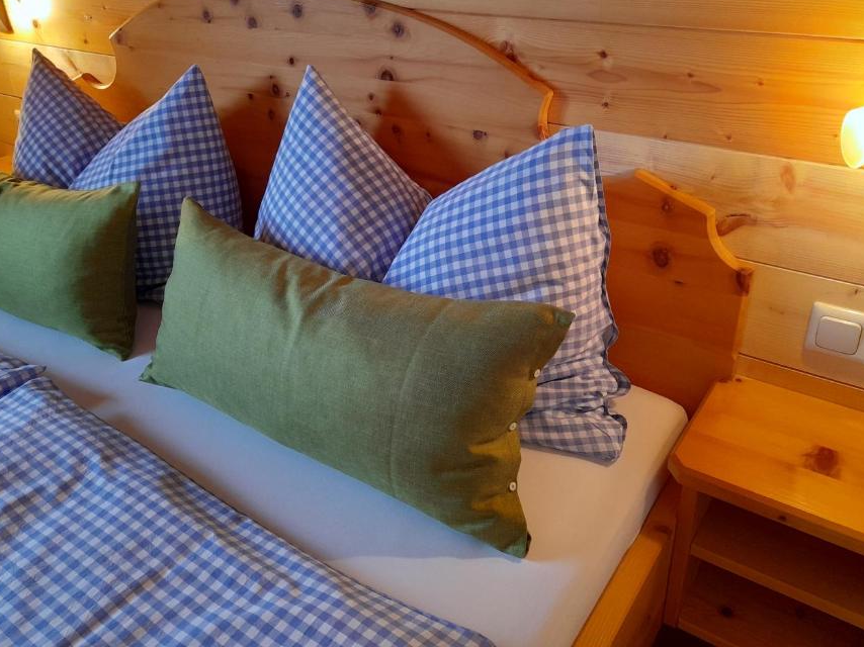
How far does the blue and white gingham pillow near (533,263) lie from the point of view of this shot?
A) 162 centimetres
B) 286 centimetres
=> A) 162 centimetres
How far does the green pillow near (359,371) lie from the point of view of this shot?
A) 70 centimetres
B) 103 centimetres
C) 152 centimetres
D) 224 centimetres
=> C) 152 centimetres
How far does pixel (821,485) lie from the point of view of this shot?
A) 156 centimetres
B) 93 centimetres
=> A) 156 centimetres
